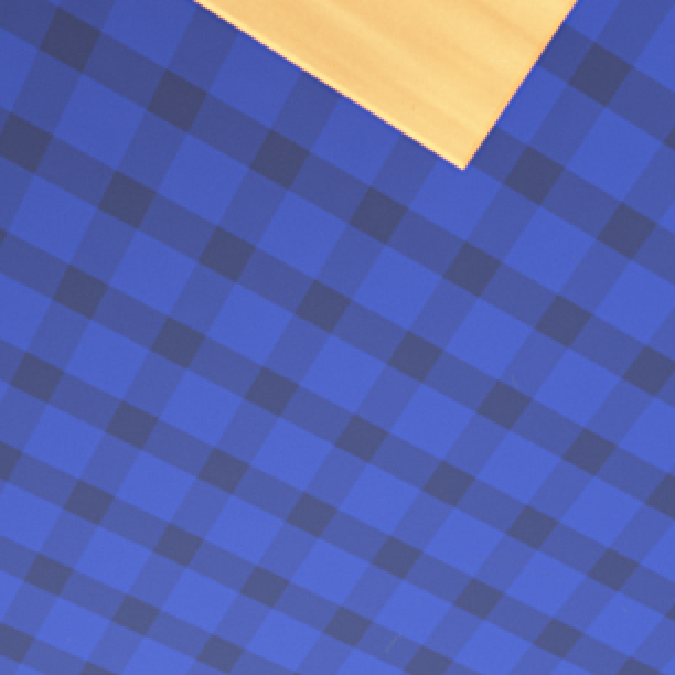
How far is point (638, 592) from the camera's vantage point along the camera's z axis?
0.852 ft

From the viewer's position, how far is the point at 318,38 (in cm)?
19.6

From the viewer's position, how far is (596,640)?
0.869ft

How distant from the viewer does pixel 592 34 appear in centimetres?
21.5

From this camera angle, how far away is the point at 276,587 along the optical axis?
26.1cm

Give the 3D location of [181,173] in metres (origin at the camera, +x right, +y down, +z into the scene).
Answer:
(-0.030, -0.031, 0.226)

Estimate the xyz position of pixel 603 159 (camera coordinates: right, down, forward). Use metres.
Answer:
(0.051, -0.034, 0.223)

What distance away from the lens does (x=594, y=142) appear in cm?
22.2

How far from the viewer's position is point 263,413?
0.245 metres

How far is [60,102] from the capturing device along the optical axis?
0.726 feet

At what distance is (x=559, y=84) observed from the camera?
21.8 cm
